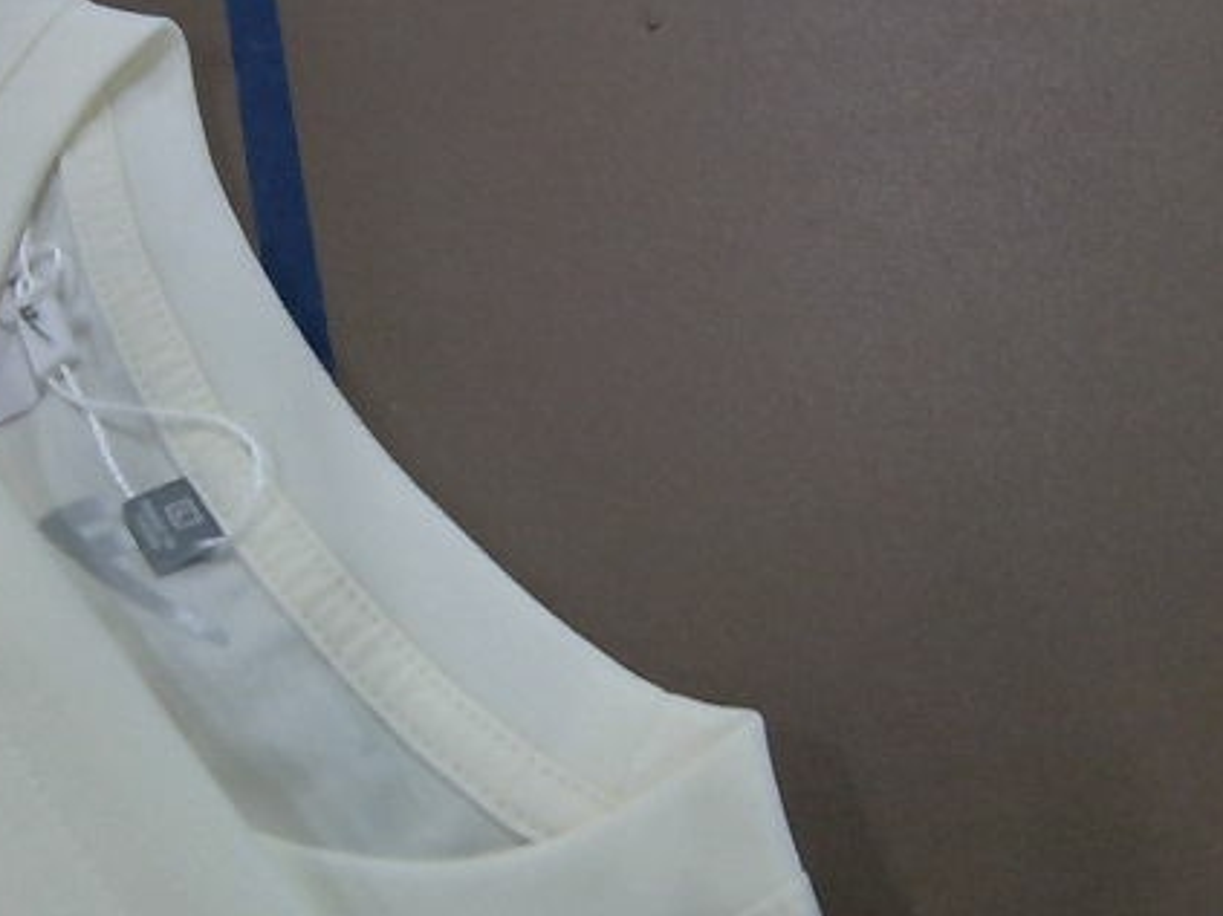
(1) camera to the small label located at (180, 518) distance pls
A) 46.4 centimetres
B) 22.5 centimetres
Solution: B
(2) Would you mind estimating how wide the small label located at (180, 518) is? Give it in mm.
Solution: 13 millimetres
